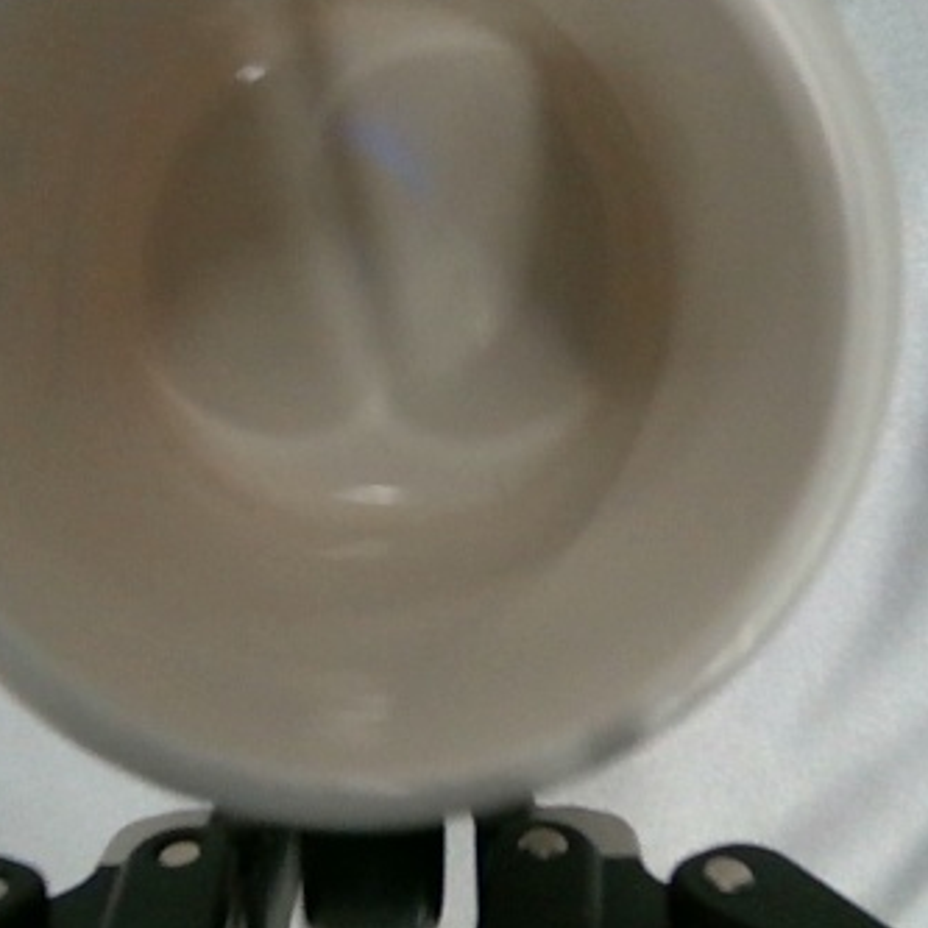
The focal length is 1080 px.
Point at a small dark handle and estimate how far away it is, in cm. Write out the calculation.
Pixel: (377, 887)
Endpoints: (304, 892), (443, 883)
Size in the image = √((443 − 304)² + (892 − 883)²) = 139 px
True size ≈ 1.6 cm
Distance from the camera = focal length × true size ÷ size in the image = 1080 × 1.6 ÷ 139 = 12.4 cm
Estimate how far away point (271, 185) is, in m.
0.161
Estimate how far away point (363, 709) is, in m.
0.114
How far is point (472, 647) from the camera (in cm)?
13.1
